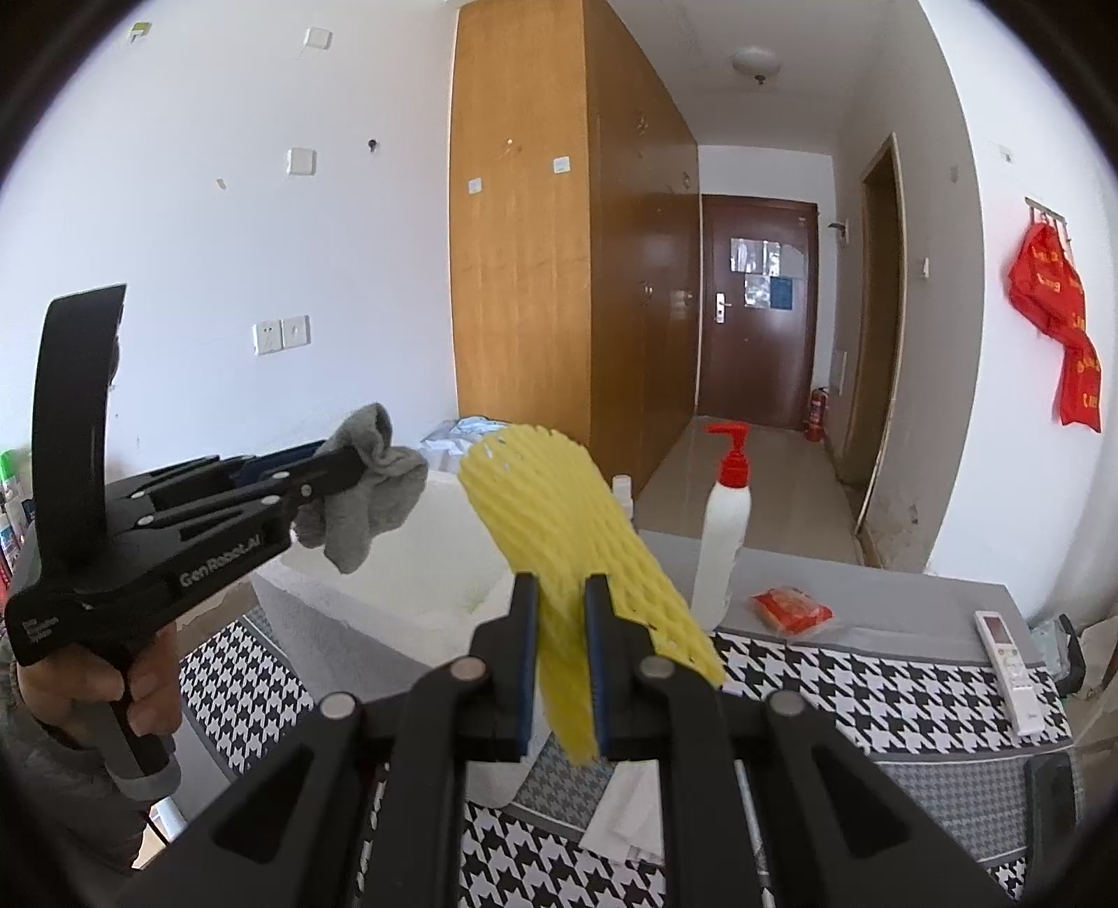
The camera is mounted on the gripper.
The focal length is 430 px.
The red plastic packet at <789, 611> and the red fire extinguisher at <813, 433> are 3366 mm apart.
